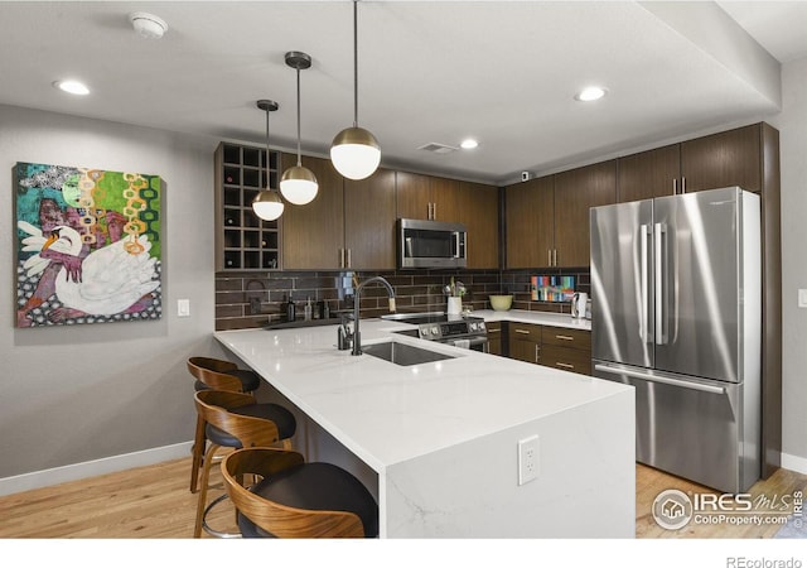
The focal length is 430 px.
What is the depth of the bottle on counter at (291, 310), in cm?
337.5
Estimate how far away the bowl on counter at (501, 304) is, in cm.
463.1
